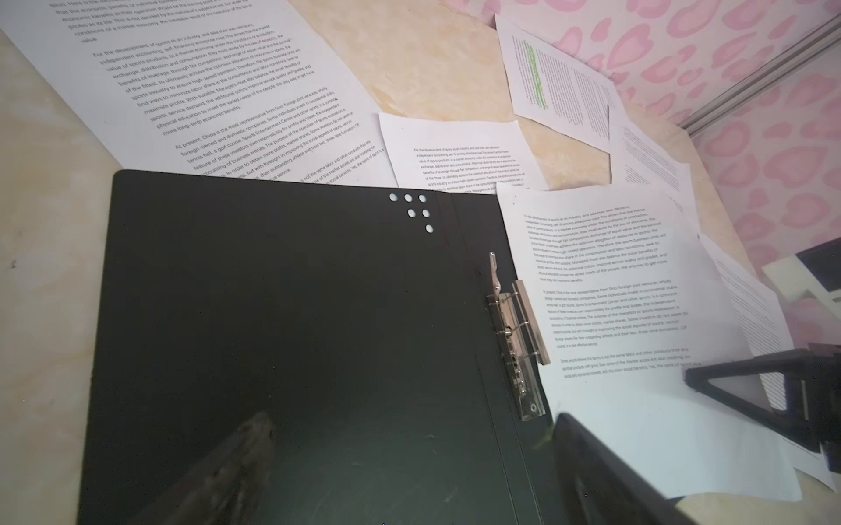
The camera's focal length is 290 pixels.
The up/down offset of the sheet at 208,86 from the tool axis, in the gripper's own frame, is 100 mm up.
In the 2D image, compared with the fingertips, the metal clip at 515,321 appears higher.
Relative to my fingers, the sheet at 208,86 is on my left.
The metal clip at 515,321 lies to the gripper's right.
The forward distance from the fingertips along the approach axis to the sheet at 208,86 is 208 mm.
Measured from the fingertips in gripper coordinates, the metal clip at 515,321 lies 98 mm right, 77 mm down and 153 mm forward.
